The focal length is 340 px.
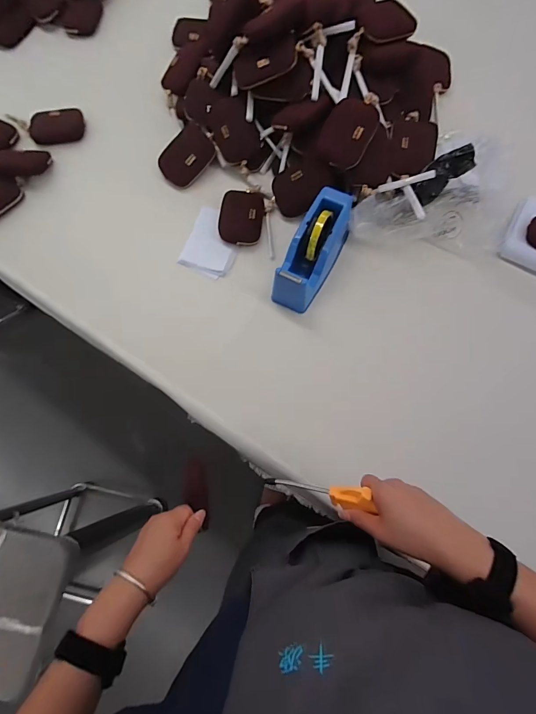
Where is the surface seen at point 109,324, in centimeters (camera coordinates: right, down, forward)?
(-30.6, -6.2, 66.2)

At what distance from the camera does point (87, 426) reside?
54.31 inches

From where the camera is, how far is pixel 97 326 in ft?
2.178

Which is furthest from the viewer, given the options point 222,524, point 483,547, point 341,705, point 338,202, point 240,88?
point 222,524

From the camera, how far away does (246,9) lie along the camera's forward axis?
0.632m

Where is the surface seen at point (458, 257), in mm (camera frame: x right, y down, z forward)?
(365, -189, 656)

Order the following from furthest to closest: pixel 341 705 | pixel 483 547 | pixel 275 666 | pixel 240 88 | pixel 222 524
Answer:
pixel 222 524
pixel 240 88
pixel 483 547
pixel 275 666
pixel 341 705

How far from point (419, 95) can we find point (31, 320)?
1702mm

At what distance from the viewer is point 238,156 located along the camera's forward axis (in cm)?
70.9

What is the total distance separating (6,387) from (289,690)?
1.987 m

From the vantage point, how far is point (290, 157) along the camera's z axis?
0.674 metres

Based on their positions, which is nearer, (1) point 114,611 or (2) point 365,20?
(1) point 114,611

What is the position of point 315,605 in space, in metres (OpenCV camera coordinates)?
(0.041, 0.215, 0.297)

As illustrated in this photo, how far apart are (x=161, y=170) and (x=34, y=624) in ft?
3.264

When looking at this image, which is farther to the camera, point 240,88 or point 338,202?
point 240,88

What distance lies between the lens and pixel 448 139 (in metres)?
0.713

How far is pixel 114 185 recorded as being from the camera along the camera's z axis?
719 mm

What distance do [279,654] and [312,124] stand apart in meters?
0.770

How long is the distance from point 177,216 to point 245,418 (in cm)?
42.7

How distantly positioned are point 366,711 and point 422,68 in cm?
97.9

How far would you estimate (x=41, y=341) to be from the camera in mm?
1651

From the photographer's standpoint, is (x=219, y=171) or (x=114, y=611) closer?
(x=114, y=611)

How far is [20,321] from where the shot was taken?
1564mm
